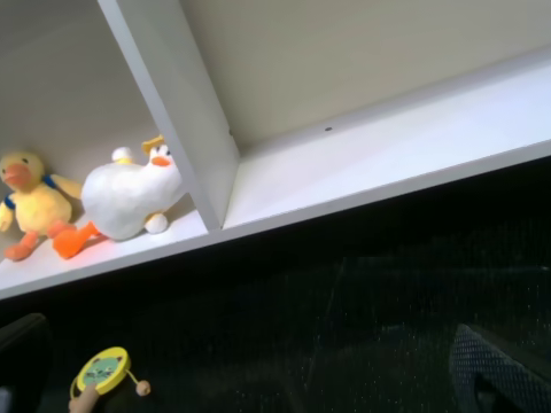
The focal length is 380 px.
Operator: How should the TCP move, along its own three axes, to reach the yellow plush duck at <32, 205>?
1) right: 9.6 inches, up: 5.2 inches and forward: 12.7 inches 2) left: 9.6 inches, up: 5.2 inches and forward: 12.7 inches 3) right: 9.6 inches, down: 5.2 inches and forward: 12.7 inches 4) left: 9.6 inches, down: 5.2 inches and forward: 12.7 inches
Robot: 4) left: 9.6 inches, down: 5.2 inches and forward: 12.7 inches
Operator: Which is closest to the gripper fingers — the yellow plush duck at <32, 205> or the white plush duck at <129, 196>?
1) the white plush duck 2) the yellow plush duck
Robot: 1) the white plush duck
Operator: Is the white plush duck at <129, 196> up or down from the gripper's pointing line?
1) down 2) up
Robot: 1) down
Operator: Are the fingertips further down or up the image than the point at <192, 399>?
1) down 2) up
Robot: 2) up
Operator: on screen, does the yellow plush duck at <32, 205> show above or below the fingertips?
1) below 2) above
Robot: 2) above
